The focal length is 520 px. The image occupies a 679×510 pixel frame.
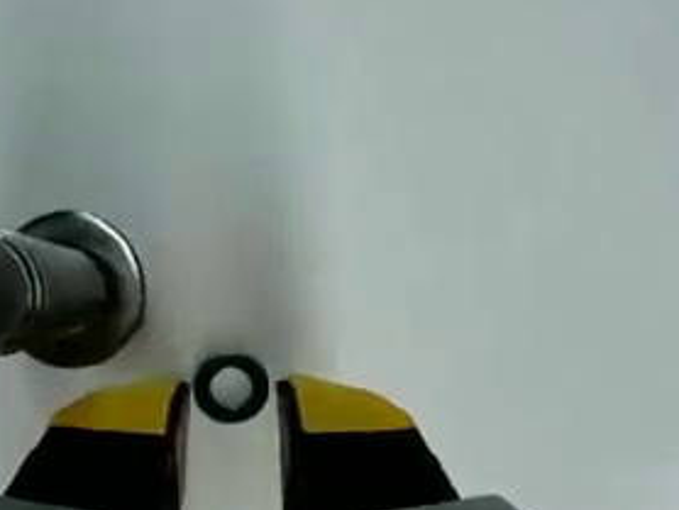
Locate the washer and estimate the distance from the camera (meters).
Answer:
(230, 389), 0.134 meters

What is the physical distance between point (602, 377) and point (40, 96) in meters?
0.209

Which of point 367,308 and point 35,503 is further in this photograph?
point 367,308

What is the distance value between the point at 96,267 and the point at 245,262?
0.044 meters

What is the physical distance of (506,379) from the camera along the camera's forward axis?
15.8cm

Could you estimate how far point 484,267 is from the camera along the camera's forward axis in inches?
6.22

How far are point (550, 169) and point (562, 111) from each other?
0.024m

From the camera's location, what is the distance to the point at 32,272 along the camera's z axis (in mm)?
65

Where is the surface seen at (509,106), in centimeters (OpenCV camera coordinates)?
(5.9, -4.7, 16.5)

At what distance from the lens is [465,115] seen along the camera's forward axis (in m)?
0.160

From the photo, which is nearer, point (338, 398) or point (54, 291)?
point (54, 291)

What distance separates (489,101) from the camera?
16.3cm

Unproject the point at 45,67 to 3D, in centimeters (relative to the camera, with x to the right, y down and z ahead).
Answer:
(-8.5, -5.4, 12.6)

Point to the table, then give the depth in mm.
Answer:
(413,8), 159 mm

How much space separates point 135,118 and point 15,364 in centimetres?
7.9

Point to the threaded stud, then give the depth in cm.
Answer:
(20, 291), 6.2 cm

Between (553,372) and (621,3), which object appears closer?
(553,372)

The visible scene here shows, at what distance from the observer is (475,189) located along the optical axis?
0.159m

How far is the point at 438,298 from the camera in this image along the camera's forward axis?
0.153 m

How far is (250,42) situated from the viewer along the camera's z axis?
14.3 cm
